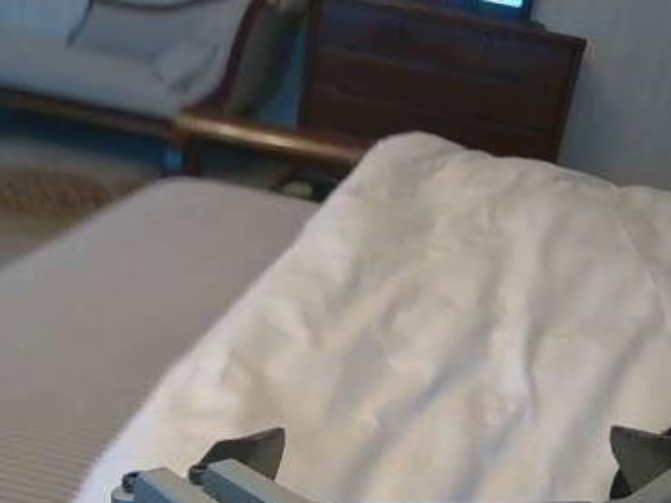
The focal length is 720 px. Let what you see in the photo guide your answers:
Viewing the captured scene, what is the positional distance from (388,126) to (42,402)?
2444 millimetres

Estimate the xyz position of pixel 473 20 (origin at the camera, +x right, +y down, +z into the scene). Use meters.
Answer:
(0.565, -0.939, 2.901)

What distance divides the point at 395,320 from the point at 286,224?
792mm

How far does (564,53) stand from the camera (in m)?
2.86

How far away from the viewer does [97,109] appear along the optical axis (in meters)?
3.09

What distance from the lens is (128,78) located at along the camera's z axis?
10.021ft

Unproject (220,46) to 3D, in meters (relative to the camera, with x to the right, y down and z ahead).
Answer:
(-0.449, -0.818, 2.948)

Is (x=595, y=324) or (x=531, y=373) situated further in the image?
(x=595, y=324)

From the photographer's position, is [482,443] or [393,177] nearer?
[482,443]

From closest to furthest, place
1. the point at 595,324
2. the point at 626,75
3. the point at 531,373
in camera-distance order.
the point at 531,373, the point at 595,324, the point at 626,75

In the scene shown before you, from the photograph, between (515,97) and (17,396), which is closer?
(17,396)

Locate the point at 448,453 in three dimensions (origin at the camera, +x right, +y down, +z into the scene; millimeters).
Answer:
(86, 154, 535)

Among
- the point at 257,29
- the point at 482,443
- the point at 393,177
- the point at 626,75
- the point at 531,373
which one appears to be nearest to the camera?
the point at 482,443

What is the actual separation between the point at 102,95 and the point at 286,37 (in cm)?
79.6

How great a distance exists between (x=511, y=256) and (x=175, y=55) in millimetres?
2497

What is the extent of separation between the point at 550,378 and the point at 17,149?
304.8cm

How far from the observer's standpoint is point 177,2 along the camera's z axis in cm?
354.7

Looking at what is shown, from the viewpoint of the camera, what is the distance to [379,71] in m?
3.04

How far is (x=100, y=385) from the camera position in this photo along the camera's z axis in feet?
2.84

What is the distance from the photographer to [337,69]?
307.9cm

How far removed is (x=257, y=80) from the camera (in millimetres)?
3153

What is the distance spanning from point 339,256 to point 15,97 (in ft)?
9.03

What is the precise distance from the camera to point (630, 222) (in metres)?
1.22
